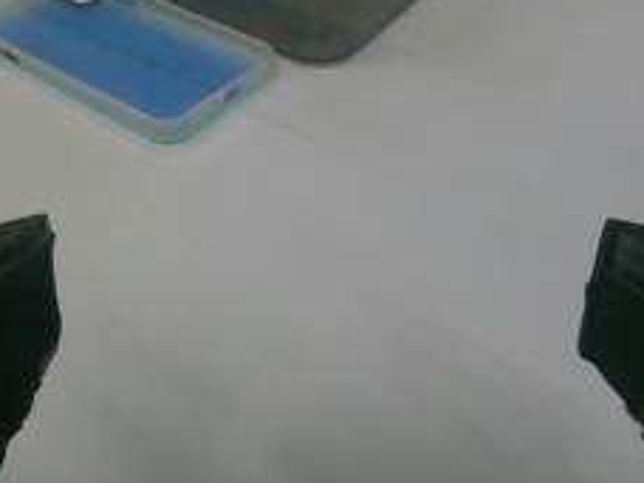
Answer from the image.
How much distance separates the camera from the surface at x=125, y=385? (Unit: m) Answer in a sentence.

In camera coordinates, the surface at x=125, y=385 has a depth of 0.165 metres.

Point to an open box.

I can't find the open box in this picture.

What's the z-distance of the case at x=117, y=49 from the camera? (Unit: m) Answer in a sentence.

Along the camera's viewing axis, the case at x=117, y=49 is 0.272 metres out.

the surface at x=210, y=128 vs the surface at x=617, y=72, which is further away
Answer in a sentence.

Comparing the surface at x=617, y=72 and the surface at x=210, y=128, the more distant object is the surface at x=617, y=72.

